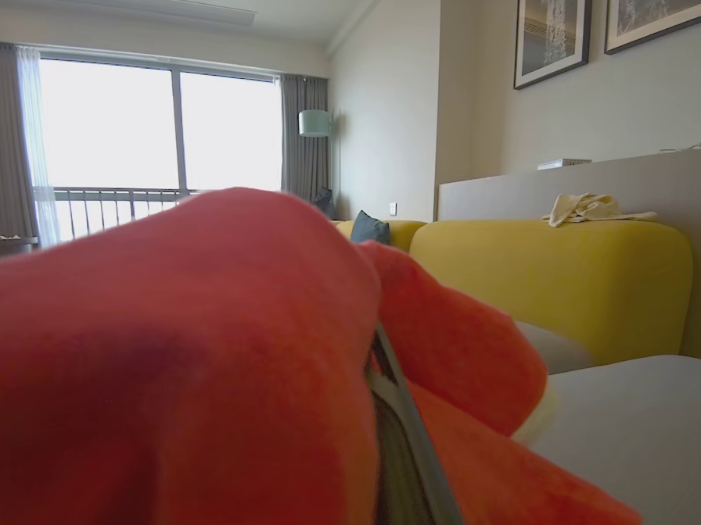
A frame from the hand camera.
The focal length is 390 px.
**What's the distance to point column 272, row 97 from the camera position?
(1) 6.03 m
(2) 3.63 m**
2

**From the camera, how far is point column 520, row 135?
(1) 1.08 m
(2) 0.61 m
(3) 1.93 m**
3

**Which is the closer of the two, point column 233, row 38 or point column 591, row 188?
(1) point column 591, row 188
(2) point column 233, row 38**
1

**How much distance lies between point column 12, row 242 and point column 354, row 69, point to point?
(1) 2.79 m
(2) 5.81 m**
1

